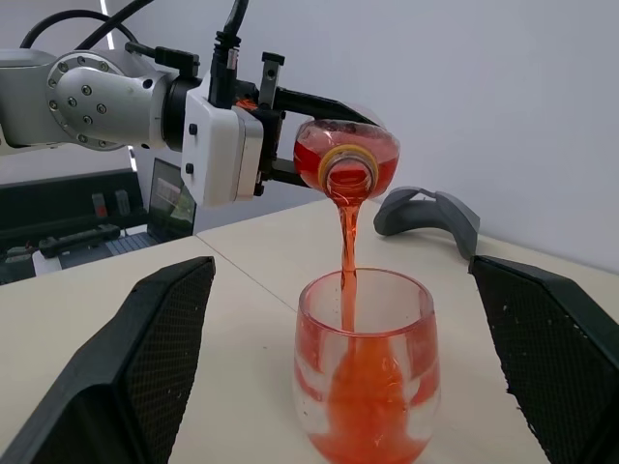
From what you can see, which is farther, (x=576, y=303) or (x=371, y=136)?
(x=371, y=136)

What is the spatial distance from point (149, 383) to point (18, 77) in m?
0.249

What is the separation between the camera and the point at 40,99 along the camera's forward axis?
0.236 meters

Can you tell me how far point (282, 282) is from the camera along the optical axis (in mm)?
533

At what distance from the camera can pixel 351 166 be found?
0.207 m

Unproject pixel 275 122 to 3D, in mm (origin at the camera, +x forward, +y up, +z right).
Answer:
(227, 64, -16)

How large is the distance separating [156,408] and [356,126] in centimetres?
18.7

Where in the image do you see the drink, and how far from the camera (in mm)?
(348, 255), 218 mm

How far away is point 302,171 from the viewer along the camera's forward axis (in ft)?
0.722

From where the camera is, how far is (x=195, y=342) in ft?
0.287

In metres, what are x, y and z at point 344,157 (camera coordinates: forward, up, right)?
(0.205, 0.040, 0.022)

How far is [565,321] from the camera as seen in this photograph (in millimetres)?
66

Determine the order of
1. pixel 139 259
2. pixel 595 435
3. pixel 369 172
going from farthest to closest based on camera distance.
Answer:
pixel 139 259 → pixel 369 172 → pixel 595 435

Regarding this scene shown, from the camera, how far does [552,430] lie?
0.070 metres

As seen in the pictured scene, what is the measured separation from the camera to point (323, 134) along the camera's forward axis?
21.2cm

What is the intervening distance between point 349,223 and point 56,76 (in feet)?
0.639

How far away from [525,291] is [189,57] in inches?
9.08

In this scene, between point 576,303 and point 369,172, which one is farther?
point 369,172
